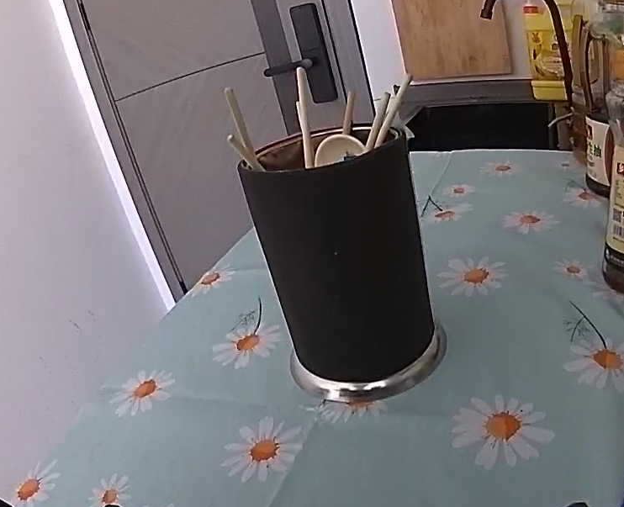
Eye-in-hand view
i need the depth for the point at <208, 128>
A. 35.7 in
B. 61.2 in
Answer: B.
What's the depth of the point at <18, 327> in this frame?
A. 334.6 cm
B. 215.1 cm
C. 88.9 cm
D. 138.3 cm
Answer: D.
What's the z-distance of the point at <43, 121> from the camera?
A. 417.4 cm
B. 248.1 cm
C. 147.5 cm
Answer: C.
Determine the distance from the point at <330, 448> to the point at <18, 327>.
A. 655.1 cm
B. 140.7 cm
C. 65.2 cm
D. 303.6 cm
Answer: B.
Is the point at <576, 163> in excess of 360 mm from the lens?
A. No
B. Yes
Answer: B.
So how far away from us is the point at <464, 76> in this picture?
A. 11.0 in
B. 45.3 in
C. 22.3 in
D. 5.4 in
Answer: B.
